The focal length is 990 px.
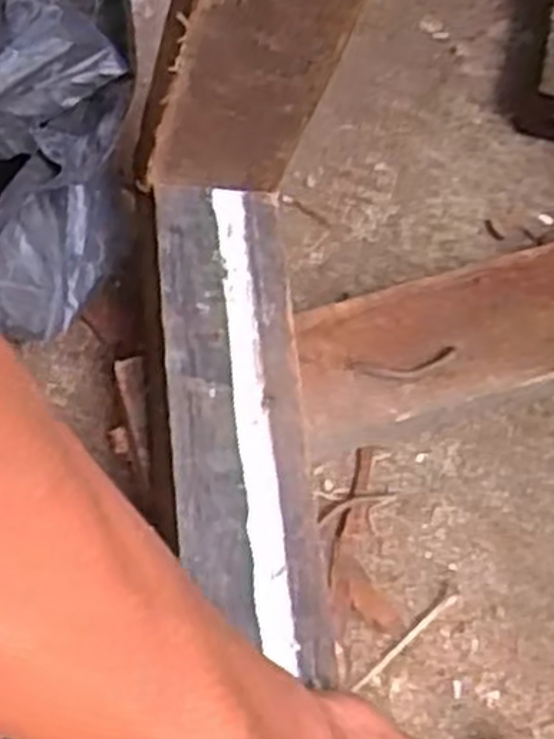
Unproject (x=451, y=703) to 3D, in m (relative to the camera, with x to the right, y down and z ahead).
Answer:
(0.069, 0.135, 0.419)

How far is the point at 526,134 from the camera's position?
1.776ft

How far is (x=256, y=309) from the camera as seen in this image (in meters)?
0.405

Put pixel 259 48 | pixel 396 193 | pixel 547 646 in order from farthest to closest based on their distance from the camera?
1. pixel 396 193
2. pixel 547 646
3. pixel 259 48

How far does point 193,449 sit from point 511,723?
175mm

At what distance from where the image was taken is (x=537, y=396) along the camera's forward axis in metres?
0.475

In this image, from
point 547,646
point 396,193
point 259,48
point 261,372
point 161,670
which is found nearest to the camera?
point 161,670

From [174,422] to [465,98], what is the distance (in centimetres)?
28.4

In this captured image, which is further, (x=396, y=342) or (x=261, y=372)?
(x=396, y=342)

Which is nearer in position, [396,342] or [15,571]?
[15,571]

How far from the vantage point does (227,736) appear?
0.777 feet

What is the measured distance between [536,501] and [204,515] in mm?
173

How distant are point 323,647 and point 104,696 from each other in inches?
6.10

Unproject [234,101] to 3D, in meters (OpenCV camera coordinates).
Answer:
(-0.016, -0.103, 0.376)

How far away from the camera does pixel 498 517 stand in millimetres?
456

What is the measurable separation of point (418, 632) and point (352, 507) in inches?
2.28

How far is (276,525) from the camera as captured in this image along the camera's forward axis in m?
0.368

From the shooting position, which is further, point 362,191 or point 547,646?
point 362,191

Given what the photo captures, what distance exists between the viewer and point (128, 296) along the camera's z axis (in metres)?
0.494

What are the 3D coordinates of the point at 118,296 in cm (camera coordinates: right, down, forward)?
(-8.0, -3.7, 49.3)

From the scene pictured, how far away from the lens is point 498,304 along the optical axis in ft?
1.476

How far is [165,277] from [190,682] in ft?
0.659

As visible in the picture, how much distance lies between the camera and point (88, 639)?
204 mm
